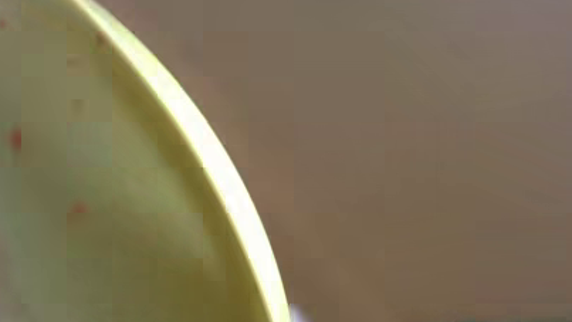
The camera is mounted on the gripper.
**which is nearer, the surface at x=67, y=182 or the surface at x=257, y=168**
The surface at x=67, y=182

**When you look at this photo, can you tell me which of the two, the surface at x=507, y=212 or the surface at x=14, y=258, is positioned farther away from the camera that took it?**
The surface at x=507, y=212

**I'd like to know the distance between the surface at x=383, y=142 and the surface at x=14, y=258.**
Approx. 49.0cm

